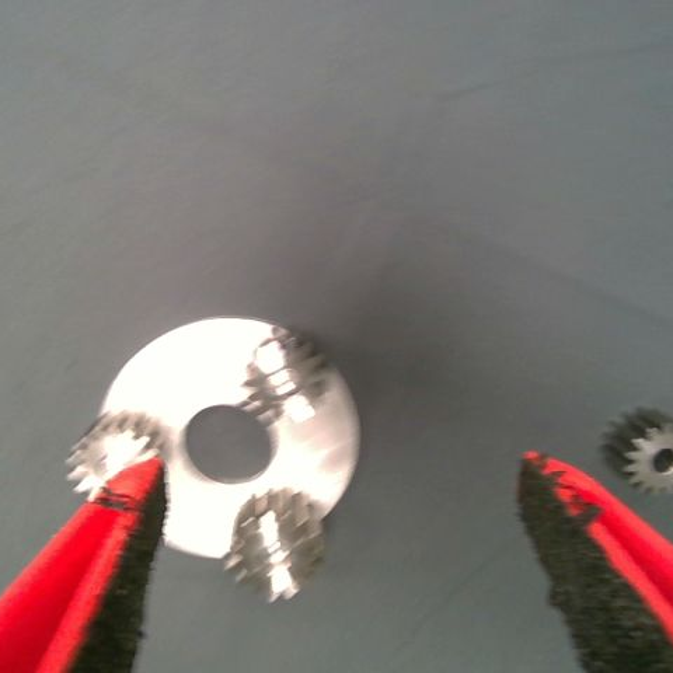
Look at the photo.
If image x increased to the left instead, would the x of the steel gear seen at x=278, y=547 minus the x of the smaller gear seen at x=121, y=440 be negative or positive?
Negative
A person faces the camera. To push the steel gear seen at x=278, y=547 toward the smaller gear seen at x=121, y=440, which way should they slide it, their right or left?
Right
